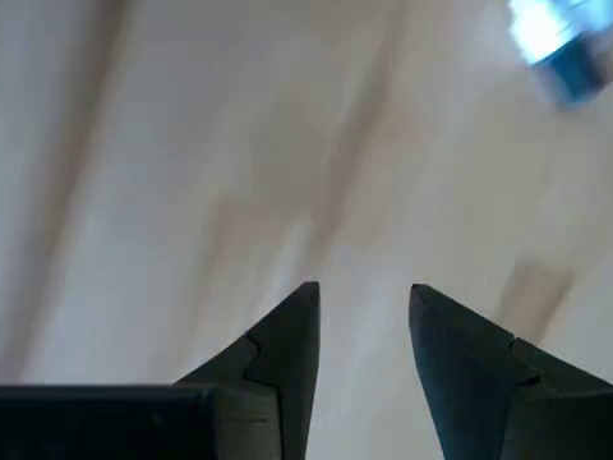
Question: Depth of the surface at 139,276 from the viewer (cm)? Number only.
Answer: 16.9

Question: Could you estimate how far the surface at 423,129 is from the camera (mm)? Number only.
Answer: 165

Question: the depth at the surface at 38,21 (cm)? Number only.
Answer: 15.2

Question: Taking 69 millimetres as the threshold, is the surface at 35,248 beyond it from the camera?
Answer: Yes.

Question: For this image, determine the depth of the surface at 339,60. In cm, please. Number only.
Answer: 15.9

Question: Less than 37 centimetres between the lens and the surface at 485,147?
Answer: Yes.

